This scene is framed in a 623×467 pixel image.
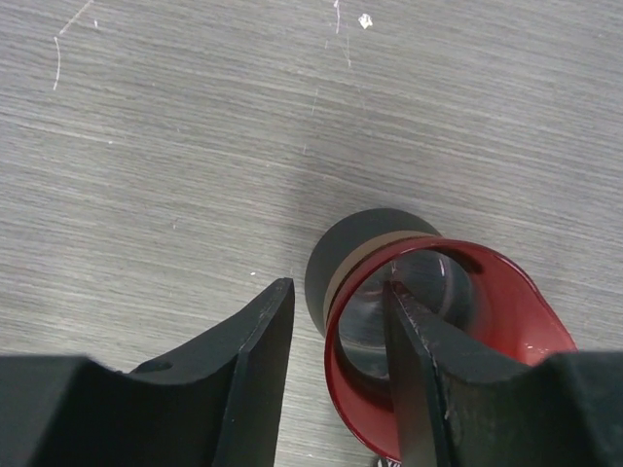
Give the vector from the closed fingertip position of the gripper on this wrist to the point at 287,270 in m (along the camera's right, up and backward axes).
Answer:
(-0.023, -0.003, -0.106)

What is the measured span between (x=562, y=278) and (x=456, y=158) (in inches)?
4.04

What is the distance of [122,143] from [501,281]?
21.9 cm

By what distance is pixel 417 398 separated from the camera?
0.080 meters

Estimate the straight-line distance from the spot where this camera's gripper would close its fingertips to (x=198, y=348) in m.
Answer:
0.070

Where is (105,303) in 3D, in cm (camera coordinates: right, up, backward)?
(-12.1, -4.1, -25.7)

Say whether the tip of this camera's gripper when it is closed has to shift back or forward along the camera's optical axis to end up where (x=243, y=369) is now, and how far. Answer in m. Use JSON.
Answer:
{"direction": "back", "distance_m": 0.072}

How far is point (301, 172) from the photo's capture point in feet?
0.824

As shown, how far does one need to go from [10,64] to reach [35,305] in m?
0.138

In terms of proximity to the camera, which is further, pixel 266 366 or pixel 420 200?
pixel 420 200

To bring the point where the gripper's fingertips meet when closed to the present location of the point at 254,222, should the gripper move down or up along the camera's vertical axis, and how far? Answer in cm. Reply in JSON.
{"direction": "up", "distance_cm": 2.7}

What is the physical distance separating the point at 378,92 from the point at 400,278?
11.2 centimetres

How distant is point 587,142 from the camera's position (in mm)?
248

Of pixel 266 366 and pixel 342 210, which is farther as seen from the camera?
pixel 342 210

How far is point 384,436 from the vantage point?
13.2 centimetres

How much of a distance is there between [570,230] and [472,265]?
150mm

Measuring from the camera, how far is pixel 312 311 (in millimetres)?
247

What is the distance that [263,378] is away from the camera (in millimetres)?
94

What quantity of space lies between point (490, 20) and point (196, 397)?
0.888 ft

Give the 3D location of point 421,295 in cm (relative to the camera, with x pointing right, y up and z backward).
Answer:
(6.7, -3.8, -25.1)

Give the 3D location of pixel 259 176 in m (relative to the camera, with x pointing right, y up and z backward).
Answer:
(-0.030, 0.033, -0.252)

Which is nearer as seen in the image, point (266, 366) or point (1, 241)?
point (266, 366)

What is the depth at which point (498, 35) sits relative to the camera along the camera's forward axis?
24.5cm

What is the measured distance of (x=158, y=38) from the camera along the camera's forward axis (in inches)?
9.76

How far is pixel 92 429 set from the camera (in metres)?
0.038
